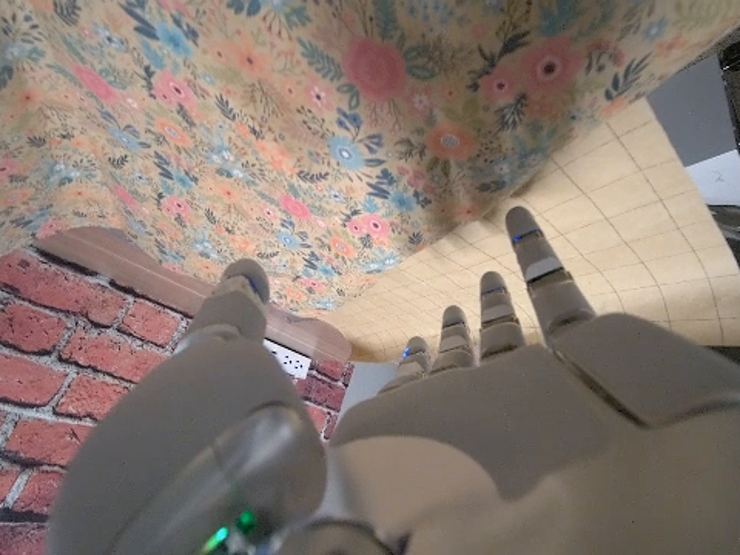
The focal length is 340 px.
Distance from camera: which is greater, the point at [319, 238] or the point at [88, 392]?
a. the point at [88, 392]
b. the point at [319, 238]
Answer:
a
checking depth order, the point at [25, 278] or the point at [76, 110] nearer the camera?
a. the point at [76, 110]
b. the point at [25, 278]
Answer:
a
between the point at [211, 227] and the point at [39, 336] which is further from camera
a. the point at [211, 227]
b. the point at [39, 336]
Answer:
b
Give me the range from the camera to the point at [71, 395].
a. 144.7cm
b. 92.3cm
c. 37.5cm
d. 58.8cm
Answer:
d
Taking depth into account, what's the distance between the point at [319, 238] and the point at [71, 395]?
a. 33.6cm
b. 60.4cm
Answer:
b
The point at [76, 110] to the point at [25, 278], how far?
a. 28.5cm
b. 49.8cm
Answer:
b
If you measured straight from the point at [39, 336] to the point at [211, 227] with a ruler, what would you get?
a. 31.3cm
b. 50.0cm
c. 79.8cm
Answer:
b
